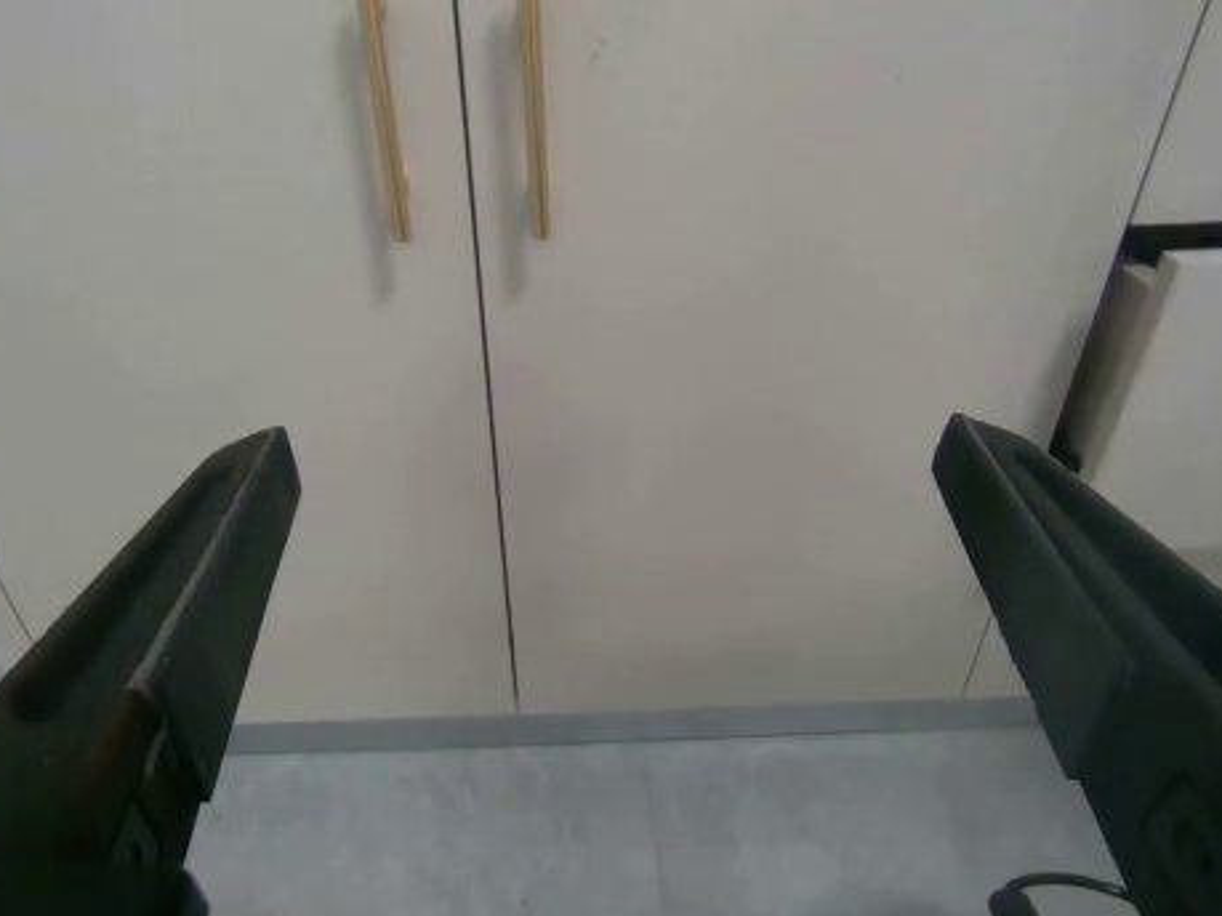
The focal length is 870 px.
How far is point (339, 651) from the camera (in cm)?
73.7
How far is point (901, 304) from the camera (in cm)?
56.0
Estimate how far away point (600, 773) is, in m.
0.854
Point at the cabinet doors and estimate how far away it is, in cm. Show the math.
Location: (776, 318)
Edges: (493, 355), (1074, 355)
Span in the image = 1074 - 493 = 581 px
True span ≈ 39.2 cm
Distance from the camera = focal length · true span / span in the image = 870 · 39.2 / 581 = 58.7 cm
